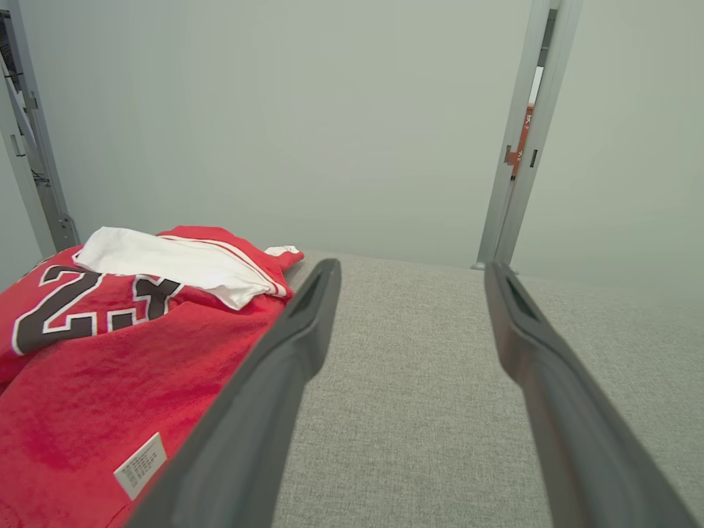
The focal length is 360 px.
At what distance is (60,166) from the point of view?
0.839m

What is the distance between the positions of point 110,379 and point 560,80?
0.745m

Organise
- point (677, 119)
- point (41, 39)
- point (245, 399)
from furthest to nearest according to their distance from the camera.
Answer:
point (41, 39), point (677, 119), point (245, 399)

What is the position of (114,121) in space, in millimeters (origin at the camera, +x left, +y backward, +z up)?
(484, -769, 292)

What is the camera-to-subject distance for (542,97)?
604 mm

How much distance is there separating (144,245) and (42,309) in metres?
0.084

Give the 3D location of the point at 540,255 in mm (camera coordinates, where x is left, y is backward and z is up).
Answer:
(-413, -739, 18)

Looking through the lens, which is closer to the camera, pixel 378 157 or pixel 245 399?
pixel 245 399

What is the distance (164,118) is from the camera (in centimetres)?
74.8

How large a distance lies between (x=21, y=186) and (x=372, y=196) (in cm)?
59.5

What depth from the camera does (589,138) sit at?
0.618m

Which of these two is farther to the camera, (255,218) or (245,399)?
(255,218)

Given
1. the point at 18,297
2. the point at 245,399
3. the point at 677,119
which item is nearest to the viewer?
the point at 245,399

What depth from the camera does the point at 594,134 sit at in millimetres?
613

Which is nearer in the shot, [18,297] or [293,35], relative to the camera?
[18,297]

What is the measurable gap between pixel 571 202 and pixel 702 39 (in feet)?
1.142

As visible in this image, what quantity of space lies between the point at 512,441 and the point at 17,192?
795 mm

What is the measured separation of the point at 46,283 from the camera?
0.249 metres

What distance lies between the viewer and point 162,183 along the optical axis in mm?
815

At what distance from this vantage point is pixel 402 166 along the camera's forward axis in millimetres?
708

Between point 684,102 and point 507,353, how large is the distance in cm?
80.8

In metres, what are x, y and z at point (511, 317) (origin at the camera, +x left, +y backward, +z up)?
(-0.037, -0.079, -0.013)

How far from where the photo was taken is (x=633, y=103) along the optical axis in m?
0.576
